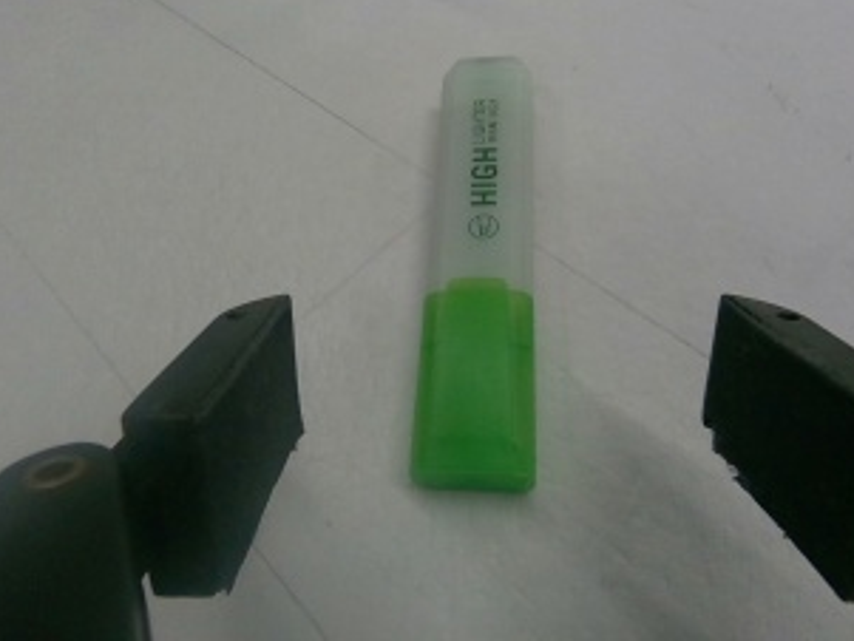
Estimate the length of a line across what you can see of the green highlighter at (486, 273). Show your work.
Physical span ≈ 2.1 cm
Endpoints: (432, 273), (529, 273)
Span in the image = 529 - 432 = 97 px
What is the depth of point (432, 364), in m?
0.124
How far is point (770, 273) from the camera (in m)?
0.145
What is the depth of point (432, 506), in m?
0.123
